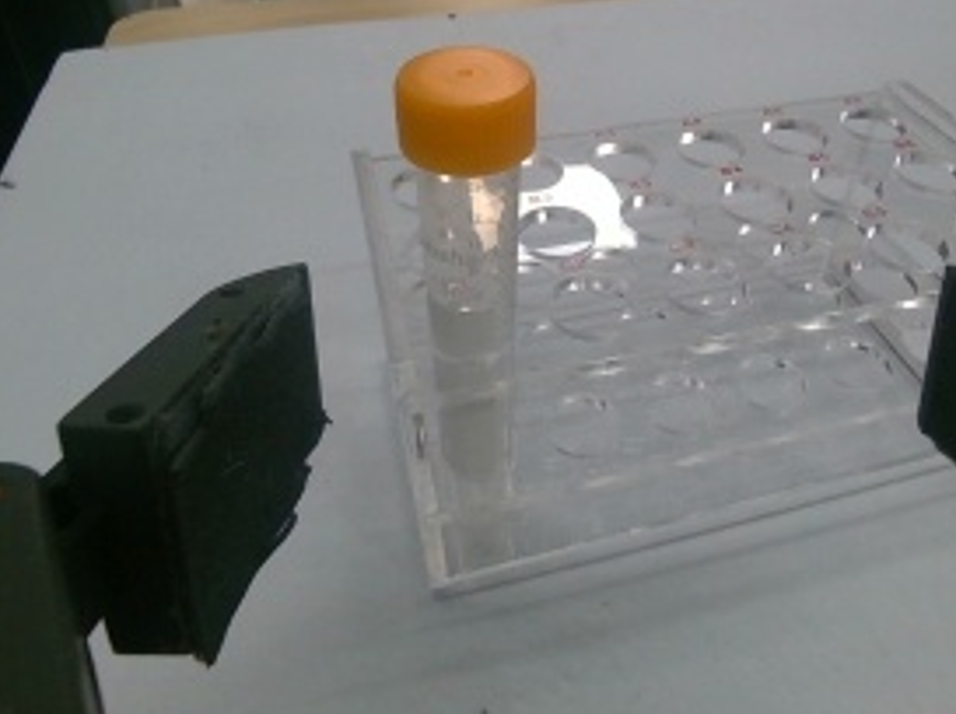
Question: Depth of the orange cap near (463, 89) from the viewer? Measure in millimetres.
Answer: 107 mm

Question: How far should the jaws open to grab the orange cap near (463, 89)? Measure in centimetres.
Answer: 2 cm

